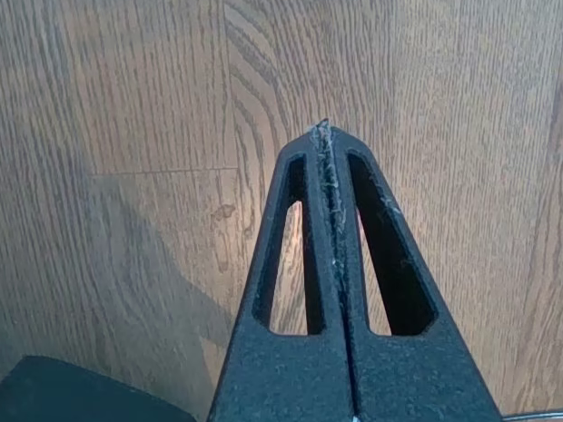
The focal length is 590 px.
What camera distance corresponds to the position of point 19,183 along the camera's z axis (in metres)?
0.486

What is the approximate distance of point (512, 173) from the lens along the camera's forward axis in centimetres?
46.9

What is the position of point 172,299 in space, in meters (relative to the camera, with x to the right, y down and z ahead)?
(-0.100, 0.080, 0.536)

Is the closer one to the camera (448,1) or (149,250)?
(448,1)

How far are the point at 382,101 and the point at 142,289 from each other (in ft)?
0.883

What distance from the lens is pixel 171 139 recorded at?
46.5cm

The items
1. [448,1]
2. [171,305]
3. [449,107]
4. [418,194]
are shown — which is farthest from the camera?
[171,305]

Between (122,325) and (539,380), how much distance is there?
1.296 feet

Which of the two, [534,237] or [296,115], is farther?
[534,237]

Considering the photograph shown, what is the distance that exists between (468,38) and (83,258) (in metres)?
0.366

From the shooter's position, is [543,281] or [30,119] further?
[543,281]

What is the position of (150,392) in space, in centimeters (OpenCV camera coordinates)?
(-13.0, 17.8, 58.7)

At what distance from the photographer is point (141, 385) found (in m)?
0.582

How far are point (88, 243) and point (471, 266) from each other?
0.332 metres

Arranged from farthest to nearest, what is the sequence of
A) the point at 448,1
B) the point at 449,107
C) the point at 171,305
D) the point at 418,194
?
the point at 171,305
the point at 418,194
the point at 449,107
the point at 448,1

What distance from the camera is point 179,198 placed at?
1.604 ft

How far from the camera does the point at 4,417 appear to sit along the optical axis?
381 mm

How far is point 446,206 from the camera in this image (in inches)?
19.03

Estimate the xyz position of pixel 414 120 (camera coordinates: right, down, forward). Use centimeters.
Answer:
(10.2, -7.0, 45.1)

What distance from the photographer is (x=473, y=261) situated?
1.660ft

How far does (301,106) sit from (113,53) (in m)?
0.147

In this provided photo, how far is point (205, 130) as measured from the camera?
46.0cm

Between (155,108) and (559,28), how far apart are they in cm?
30.7
